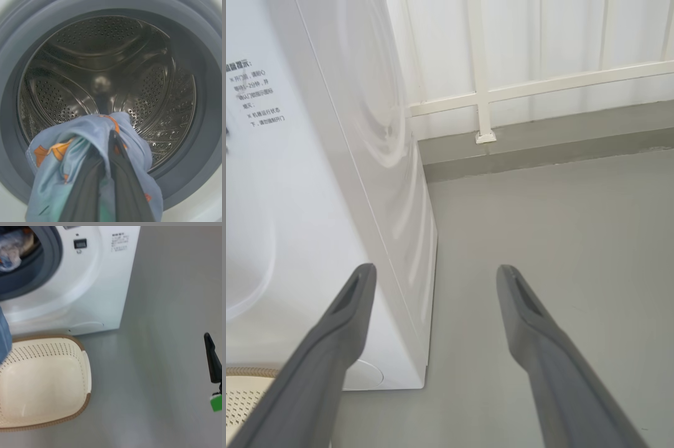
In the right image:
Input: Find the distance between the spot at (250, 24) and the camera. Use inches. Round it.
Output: Approximately 7 inches.
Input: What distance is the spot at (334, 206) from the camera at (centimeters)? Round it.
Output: I'd say 26 centimeters.
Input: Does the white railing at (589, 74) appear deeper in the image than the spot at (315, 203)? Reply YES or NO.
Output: YES
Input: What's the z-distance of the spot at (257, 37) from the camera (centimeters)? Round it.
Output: It's 19 centimeters away.
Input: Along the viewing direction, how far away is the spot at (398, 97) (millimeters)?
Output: About 499 millimeters from the camera.
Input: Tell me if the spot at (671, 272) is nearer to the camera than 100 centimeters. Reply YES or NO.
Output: YES
